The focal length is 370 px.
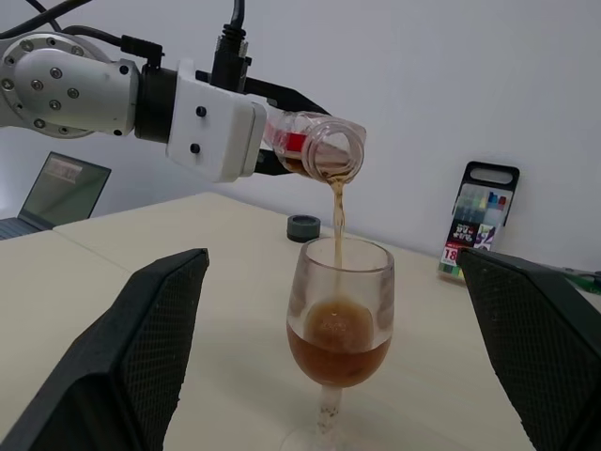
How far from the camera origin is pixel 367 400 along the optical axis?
0.320 meters

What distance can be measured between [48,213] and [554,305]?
1064 mm

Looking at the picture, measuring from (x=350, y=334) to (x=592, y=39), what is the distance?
0.554 m

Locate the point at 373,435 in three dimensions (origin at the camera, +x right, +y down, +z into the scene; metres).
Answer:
(0.061, 0.164, 0.287)

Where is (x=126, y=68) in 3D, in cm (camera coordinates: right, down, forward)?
(-9.9, -9.3, 21.5)

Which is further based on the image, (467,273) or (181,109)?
(181,109)

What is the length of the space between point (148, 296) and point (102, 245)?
0.592m

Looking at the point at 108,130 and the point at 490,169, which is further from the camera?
the point at 490,169

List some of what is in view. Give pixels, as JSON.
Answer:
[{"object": "drink", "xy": [336, 218]}, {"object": "wine glass", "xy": [338, 323]}]

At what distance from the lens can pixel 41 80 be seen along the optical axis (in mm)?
198

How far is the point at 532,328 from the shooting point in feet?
0.235

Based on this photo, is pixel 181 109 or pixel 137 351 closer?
pixel 137 351

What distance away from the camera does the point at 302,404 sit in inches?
12.27

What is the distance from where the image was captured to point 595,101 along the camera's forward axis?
1.643 feet

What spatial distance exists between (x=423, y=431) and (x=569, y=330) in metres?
0.280

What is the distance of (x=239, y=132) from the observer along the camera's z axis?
0.587 ft

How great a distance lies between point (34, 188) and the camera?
3.068 ft

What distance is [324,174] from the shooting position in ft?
0.777
